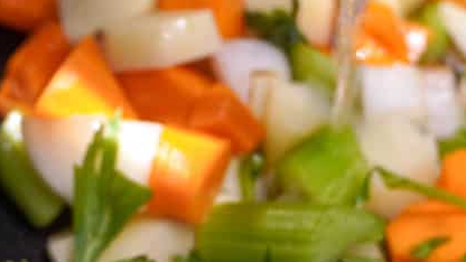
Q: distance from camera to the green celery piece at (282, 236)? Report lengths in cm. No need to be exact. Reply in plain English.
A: The green celery piece at (282, 236) appears at a camera distance of 36 cm.
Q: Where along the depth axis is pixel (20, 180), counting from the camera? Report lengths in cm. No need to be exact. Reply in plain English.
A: The estimated depth of pixel (20, 180) from the camera is 37 cm.
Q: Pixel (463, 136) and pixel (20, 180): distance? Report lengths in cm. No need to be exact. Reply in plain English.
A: Pixel (463, 136) and pixel (20, 180) are 10 cm apart.
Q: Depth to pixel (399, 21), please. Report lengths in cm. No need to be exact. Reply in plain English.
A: Pixel (399, 21) appears at a camera distance of 43 cm.
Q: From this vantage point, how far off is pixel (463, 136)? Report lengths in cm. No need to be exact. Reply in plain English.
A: Seen from the camera, pixel (463, 136) lies at a depth of 40 cm.
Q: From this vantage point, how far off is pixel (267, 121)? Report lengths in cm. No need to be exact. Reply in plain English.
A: Pixel (267, 121) appears at a camera distance of 39 cm.
